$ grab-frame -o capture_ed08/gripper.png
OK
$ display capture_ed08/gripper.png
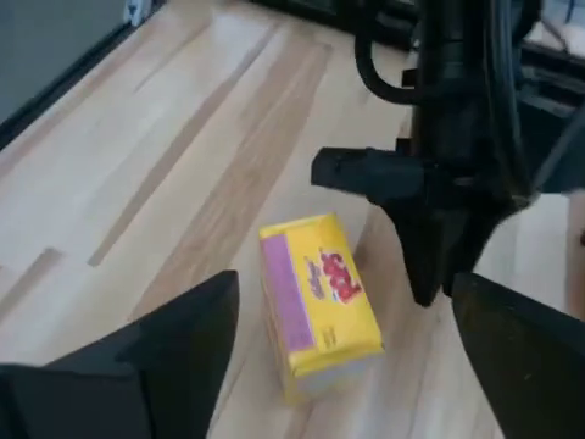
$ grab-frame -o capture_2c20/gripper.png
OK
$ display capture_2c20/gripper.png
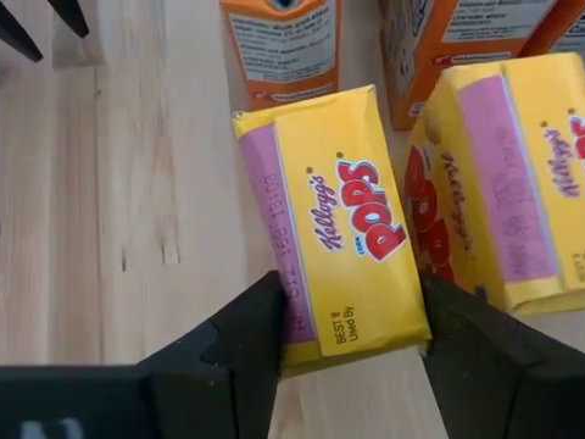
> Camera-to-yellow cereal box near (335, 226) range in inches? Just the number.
3.7
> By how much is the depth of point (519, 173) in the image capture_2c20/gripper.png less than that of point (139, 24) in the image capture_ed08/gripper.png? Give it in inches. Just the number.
14.3
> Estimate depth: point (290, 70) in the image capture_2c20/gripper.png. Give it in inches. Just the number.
6.1
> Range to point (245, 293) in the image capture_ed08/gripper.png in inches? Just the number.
11.6
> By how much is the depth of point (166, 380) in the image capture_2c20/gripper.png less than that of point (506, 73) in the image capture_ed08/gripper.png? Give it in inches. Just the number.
4.1
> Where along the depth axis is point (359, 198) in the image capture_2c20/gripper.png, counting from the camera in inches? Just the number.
3.7
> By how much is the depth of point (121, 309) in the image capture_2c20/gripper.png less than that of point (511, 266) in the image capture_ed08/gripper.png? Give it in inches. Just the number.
2.6
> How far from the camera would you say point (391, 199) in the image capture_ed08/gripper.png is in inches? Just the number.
8.4
